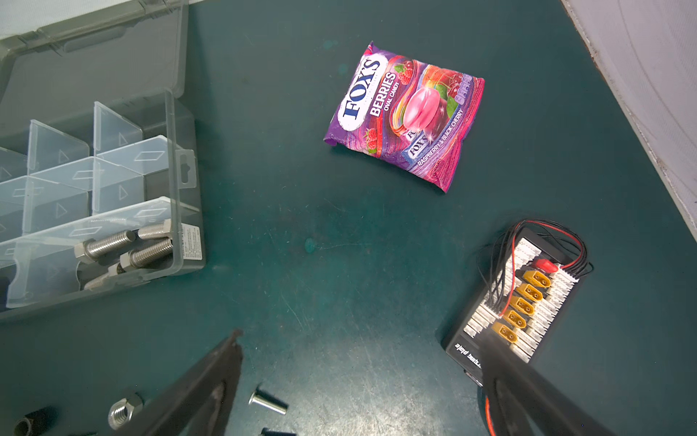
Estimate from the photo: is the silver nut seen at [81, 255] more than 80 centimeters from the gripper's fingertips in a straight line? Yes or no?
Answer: no
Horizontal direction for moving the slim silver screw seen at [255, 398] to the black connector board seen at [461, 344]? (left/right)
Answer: right
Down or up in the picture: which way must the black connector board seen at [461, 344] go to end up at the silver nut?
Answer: up
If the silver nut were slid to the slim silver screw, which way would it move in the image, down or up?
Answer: down
